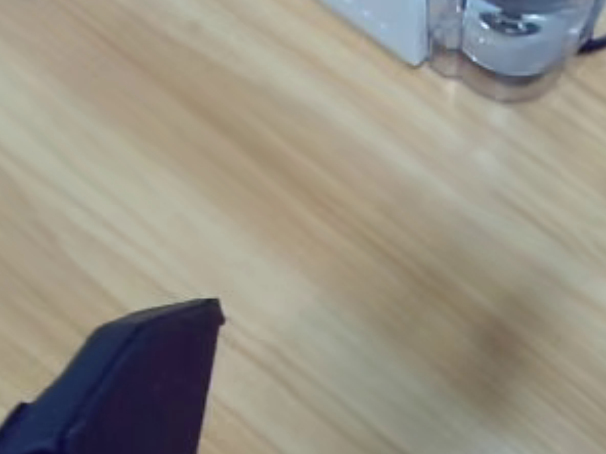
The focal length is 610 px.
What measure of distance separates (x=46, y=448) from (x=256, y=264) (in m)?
0.257

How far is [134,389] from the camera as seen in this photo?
0.095 m

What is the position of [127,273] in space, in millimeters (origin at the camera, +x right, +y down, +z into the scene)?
(-89, 26, 346)

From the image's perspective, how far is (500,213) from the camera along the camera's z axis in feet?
1.050

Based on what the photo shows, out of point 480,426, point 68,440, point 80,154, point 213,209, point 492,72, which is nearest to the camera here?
point 68,440

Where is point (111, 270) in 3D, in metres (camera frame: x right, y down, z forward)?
(-0.097, 0.025, 0.348)

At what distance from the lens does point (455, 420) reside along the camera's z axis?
28.5 cm

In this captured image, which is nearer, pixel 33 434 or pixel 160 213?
pixel 33 434

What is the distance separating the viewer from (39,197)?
0.371 m

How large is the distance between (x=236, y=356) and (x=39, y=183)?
0.476 ft

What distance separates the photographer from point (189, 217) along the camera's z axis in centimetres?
35.1

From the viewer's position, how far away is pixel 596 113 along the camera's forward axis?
0.330m

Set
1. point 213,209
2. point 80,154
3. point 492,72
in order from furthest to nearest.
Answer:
point 80,154
point 213,209
point 492,72

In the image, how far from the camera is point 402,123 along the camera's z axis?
1.145 feet

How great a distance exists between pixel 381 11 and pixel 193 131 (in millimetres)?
121

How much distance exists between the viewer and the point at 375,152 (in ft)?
1.135

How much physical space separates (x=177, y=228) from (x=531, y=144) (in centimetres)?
19.6

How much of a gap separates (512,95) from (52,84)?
25.5 cm

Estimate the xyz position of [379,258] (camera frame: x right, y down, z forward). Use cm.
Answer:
(4.0, 1.6, 32.4)

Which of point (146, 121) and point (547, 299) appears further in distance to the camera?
point (146, 121)

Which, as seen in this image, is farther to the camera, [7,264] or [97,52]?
[97,52]

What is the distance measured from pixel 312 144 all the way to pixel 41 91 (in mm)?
153

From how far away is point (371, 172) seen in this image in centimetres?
34.2
